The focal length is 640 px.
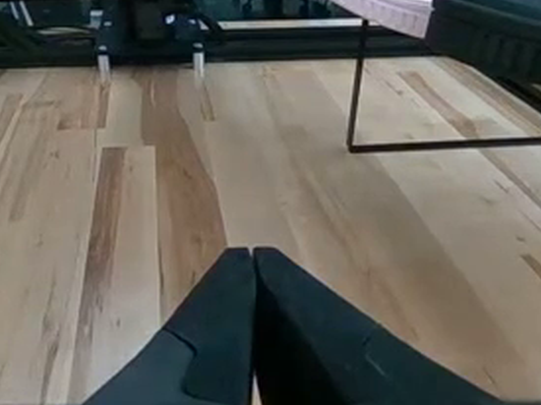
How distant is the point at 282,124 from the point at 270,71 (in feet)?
0.48

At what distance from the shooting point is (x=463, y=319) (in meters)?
0.36

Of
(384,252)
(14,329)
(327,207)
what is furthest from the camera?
(327,207)

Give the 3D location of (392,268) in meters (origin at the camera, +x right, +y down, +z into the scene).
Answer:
(0.072, 0.039, 0.395)

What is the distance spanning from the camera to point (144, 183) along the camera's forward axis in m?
0.47

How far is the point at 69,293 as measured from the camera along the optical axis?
1.161ft

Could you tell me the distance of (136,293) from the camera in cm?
35.8

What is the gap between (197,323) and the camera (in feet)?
0.25

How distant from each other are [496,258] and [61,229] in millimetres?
276

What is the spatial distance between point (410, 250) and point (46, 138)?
31.8 cm

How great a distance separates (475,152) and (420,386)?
0.51m

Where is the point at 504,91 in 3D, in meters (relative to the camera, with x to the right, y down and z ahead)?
(0.235, -0.114, 0.670)

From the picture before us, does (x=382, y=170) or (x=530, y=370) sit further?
(x=382, y=170)

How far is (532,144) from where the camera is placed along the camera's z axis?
562 millimetres

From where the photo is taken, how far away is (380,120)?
593 millimetres

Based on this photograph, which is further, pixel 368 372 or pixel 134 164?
pixel 134 164

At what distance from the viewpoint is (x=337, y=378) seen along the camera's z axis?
66mm

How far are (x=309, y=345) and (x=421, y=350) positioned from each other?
0.28 meters

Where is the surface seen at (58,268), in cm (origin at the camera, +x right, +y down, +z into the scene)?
(-12.7, 4.0, 37.3)

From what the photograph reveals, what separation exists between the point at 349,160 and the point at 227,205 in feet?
0.40

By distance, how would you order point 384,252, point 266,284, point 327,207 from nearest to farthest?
point 266,284 → point 384,252 → point 327,207

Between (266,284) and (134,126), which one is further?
(134,126)

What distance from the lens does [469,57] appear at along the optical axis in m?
0.23
